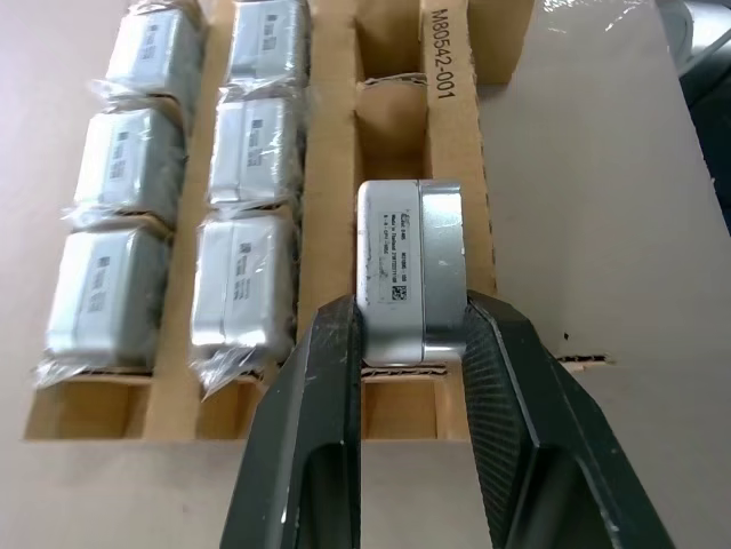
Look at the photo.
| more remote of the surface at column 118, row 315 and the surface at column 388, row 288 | the surface at column 118, row 315 |
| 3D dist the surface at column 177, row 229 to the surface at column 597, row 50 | 19.7 cm |
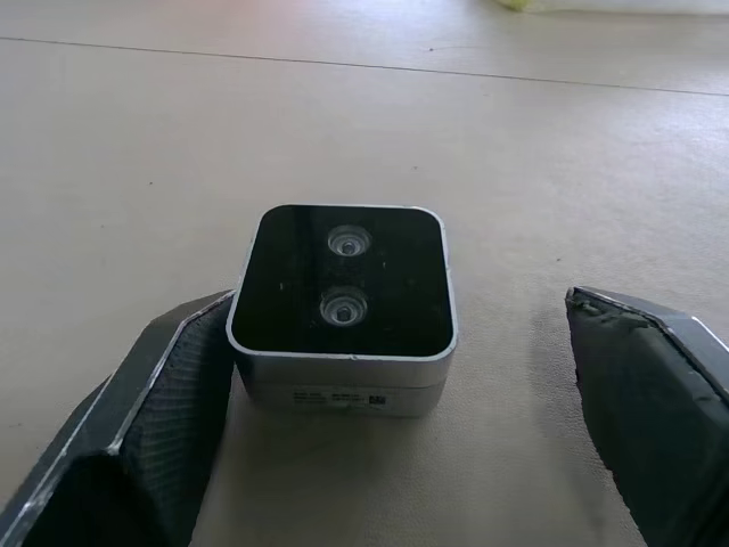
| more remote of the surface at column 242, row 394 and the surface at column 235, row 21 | the surface at column 235, row 21 |
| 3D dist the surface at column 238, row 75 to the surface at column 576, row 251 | 14.8 cm |
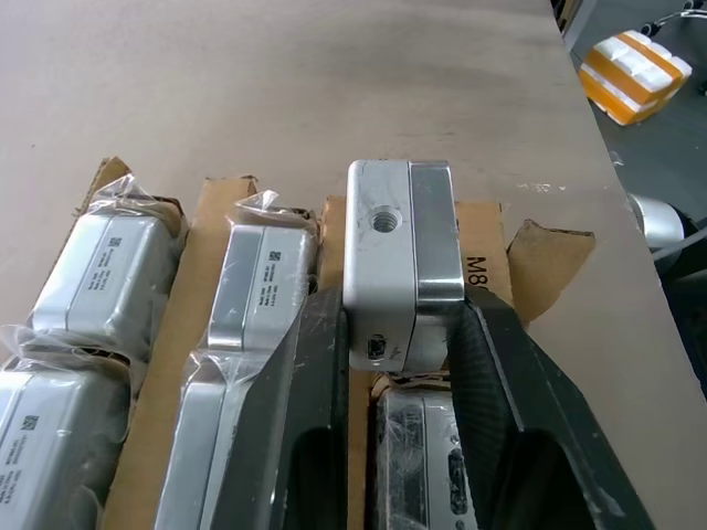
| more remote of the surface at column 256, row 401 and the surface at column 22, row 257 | the surface at column 22, row 257 |
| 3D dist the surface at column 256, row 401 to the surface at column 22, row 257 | 14.8 cm |
